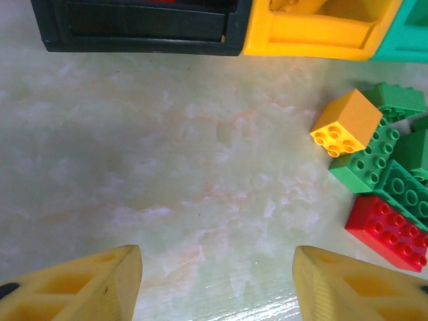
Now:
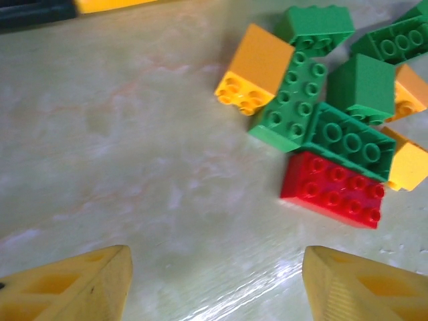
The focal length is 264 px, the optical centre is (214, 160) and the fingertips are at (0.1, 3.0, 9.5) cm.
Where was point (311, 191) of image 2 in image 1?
[377, 228]
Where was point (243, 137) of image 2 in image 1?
[325, 173]
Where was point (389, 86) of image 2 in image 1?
out of view
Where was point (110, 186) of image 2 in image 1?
[225, 187]
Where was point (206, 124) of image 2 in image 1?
[300, 155]
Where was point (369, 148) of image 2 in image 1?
[423, 205]
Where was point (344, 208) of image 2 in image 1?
[399, 249]
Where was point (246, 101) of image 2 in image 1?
[336, 146]
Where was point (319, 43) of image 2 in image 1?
[393, 113]
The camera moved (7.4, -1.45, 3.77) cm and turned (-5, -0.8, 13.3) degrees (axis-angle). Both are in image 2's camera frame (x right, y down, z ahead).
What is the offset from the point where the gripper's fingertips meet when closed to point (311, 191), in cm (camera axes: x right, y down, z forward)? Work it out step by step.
Same point in image 1: (377, 228)
Lens distortion: small
With the camera's turn undone = (377, 228) rotated by (5, 0.8, -13.3) degrees = (389, 165)
Disparity in x = 389 - 311 = 78 px
Pixels from centre = 389 - 214 = 175 px
Depth = (focal length * move right - pixels from centre * move ahead) / disparity = (264 * 7.4 - 175 * 3.77) / 78 = (1953.6 - 659.75) / 78 = 1293.85 / 78 = 16.6 cm
Right of the camera = (x - centre x) * depth / focal length = (311 - 214) * 16.6 / 264 = 6.1 cm
Down from the camera = (y - centre y) * depth / focal length = (191 - 160) * 16.6 / 264 = 1.9 cm
Offset = (right, down, depth) - fingertips = (6.1, 1.9, 16.6) - (0.1, 3.0, 9.5) = (6.0, -1.1, 7.1) cm
If I closed now, would that point be between the fingertips? no
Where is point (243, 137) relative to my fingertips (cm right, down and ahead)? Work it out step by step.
Same point in image 1: (325, 173)
Lens distortion: small
With the camera's turn undone = (325, 173) rotated by (5, 0.8, -13.3) degrees = (327, 124)
Disparity in x = 327 - 243 = 84 px
Pixels from centre = 327 - 214 = 113 px
Depth = (focal length * move right - pixels from centre * move ahead) / disparity = (264 * 7.4 - 113 * 3.77) / 84 = (1953.6 - 426.01) / 84 = 1527.59 / 84 = 18.2 cm
Right of the camera = (x - centre x) * depth / focal length = (243 - 214) * 18.2 / 264 = 2.0 cm
Down from the camera = (y - centre y) * depth / focal length = (137 - 160) * 18.2 / 264 = -1.6 cm
Offset = (right, down, depth) - fingertips = (2.0, -1.6, 18.2) - (0.1, 3.0, 9.5) = (1.9, -4.6, 8.7) cm
If I closed now, would that point be between the fingertips? no
